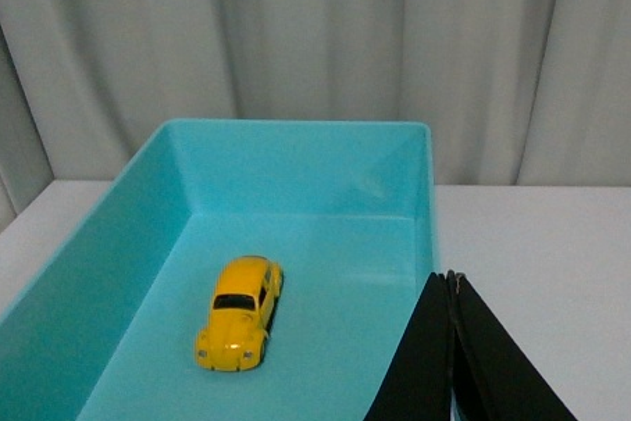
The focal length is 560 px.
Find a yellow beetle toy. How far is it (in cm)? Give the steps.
Location: (239, 311)
Endpoints: (224, 371), (253, 256)
Span in the image = √((253 − 224)² + (371 − 256)²) = 119 px
True span ≈ 8.8 cm
Distance from the camera = focal length × true span / span in the image = 560 × 8.8 / 119 = 41.4 cm
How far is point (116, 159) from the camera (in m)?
0.583
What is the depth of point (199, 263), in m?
0.485
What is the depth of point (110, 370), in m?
0.386
